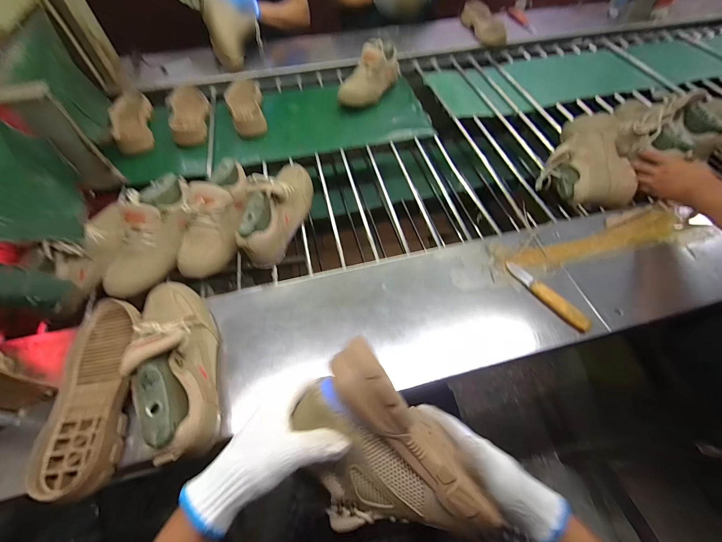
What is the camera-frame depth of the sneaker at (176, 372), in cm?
43.7
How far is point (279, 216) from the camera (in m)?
0.586
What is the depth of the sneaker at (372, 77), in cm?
93.2
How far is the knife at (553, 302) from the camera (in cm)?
54.2
